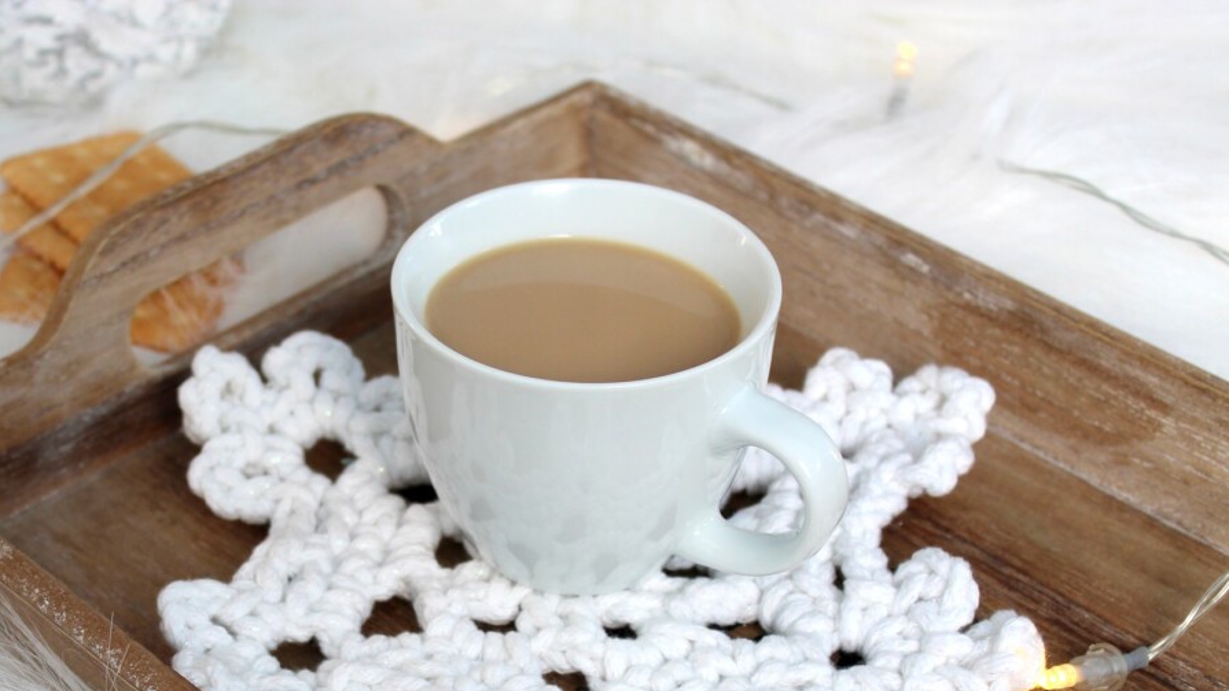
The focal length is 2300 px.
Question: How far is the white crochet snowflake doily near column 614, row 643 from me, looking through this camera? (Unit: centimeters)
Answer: 51.5 centimeters.

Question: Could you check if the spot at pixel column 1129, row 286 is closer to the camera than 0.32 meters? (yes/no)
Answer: No.

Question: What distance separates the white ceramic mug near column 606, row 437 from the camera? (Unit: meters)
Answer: 0.484 meters.

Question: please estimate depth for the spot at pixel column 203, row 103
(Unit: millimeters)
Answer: 742 millimeters.

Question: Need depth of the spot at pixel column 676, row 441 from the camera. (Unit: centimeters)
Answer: 48.9 centimeters.

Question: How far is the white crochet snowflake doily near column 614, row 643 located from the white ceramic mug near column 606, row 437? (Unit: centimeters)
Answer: 5.5 centimeters.

